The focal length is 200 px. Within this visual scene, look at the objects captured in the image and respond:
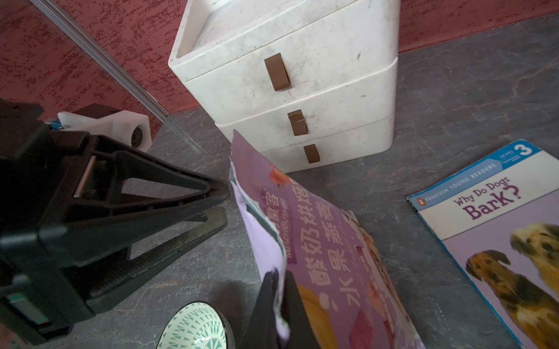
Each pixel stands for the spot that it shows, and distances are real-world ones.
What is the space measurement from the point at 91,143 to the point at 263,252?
10.5cm

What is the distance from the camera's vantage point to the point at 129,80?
2.333 feet

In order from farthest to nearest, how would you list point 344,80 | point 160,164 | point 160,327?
point 160,327 > point 344,80 > point 160,164

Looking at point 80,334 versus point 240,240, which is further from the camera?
point 80,334

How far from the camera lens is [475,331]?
210mm

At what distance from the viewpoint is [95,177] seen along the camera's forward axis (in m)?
0.097

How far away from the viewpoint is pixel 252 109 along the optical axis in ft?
0.933

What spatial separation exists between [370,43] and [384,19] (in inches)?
0.86

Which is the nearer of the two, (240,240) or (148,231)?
(148,231)

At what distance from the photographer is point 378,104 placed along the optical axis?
0.270m

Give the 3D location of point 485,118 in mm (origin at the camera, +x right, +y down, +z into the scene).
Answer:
(321, -81, 309)

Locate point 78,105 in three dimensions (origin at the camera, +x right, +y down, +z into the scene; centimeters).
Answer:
(-63.0, -20.3, 59.9)

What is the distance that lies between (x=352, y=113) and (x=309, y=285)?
0.242m

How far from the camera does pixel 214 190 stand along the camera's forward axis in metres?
0.127

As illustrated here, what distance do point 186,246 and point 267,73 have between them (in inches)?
7.91

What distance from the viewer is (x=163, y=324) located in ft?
1.145

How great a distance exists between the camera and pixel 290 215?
0.130 meters
